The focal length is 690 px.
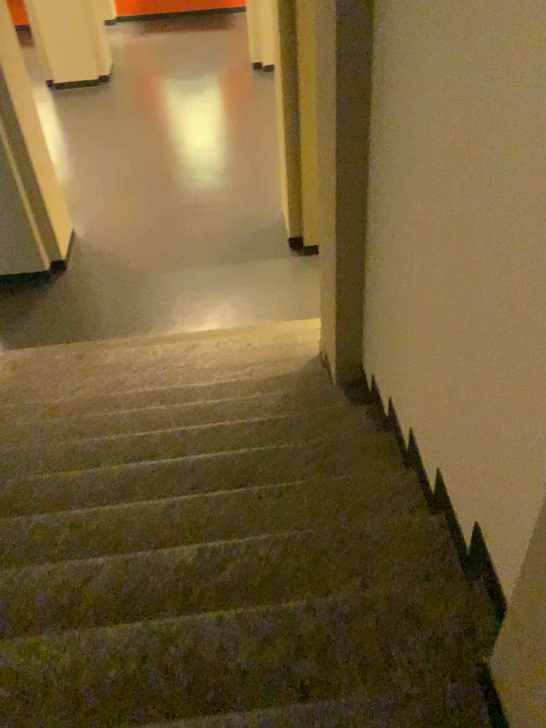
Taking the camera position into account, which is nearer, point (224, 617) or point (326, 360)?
point (224, 617)

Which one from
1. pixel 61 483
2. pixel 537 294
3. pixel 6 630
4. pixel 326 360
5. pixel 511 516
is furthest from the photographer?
pixel 326 360

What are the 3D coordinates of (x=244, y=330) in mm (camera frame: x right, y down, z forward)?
(-201, -237, 4856)

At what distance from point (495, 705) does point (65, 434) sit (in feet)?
7.62

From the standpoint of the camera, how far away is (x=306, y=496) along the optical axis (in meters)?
2.34

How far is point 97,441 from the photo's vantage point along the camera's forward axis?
10.00 feet

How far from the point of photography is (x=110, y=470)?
108 inches

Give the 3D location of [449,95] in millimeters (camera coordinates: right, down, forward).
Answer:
(394, -597, 1504)

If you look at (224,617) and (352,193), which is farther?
(352,193)

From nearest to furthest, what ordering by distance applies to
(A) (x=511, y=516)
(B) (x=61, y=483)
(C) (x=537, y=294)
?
(C) (x=537, y=294) < (A) (x=511, y=516) < (B) (x=61, y=483)

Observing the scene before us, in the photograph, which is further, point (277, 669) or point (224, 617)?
point (224, 617)

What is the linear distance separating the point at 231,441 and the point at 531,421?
1.78m

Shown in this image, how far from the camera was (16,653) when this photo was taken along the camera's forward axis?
1.70m

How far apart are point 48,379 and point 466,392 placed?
3.05 metres

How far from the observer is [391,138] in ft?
6.82

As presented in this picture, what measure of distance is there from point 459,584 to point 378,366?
3.76 ft

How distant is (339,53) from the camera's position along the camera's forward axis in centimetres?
227

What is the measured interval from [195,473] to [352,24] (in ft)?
5.52

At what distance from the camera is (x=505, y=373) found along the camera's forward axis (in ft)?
4.53

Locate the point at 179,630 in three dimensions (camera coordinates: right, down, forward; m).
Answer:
(-0.23, 0.65, 1.71)

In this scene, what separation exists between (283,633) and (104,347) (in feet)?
11.4

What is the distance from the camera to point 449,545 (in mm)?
1972

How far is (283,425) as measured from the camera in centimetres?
301
